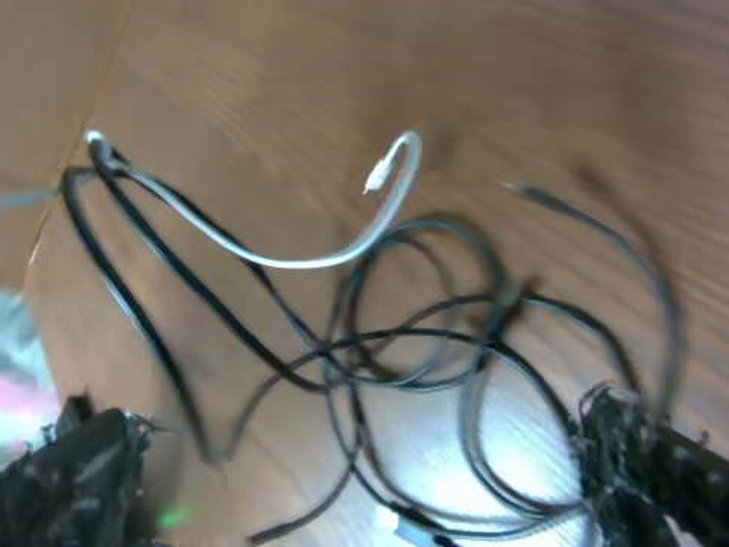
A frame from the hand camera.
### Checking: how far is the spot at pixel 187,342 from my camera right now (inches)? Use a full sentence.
The camera depth at the spot at pixel 187,342 is 19.5 inches.

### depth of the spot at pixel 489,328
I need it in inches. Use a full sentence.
Seen from the camera, the spot at pixel 489,328 lies at a depth of 11.7 inches.

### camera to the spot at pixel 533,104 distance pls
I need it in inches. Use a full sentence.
The camera sees the spot at pixel 533,104 at a depth of 11.8 inches.

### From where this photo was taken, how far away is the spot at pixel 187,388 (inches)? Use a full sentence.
The camera's distance to the spot at pixel 187,388 comes out to 19.0 inches.

